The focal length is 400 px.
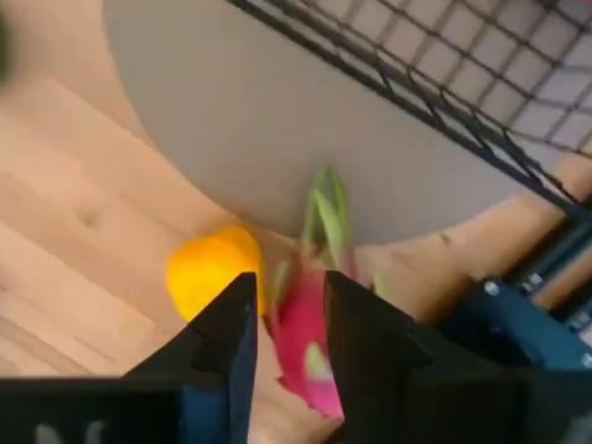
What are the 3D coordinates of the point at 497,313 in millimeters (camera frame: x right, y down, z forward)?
(146, 67, 307)

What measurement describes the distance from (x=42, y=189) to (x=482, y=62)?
1.127ft

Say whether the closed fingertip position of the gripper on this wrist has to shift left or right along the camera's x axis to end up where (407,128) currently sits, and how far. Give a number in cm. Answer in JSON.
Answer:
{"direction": "right", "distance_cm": 7.6}

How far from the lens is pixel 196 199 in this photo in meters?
0.31

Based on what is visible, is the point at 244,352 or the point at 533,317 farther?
the point at 533,317

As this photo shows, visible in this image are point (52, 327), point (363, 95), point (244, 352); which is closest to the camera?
point (244, 352)

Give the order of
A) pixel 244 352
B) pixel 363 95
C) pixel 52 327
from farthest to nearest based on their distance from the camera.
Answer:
1. pixel 52 327
2. pixel 363 95
3. pixel 244 352

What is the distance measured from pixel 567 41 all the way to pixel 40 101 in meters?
0.37

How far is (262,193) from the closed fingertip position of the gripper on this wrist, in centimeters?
20.0

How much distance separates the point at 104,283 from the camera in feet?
1.13

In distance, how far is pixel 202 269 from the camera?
9.53 inches

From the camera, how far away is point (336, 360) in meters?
0.10

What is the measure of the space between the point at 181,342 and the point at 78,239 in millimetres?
317

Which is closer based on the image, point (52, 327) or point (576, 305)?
point (576, 305)

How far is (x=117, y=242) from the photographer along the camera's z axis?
329 mm

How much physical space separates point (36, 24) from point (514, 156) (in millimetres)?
348

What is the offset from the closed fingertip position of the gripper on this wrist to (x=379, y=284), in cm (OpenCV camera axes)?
(6.5, 3.1, 21.4)

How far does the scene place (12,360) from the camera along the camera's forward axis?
1.251 ft

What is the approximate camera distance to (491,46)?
0.26 meters

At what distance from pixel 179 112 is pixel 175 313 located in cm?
17.6

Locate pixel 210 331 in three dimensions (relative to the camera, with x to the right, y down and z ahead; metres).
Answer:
(-0.015, 0.019, 0.068)

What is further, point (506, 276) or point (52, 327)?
point (52, 327)

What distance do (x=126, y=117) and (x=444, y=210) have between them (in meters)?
0.25

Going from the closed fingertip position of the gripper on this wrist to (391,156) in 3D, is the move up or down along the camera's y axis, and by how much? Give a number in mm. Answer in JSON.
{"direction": "up", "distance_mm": 65}

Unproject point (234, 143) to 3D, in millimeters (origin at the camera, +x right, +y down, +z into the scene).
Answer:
(-45, -57, 291)

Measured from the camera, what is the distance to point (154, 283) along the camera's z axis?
33.9 centimetres

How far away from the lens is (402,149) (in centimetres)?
28.8
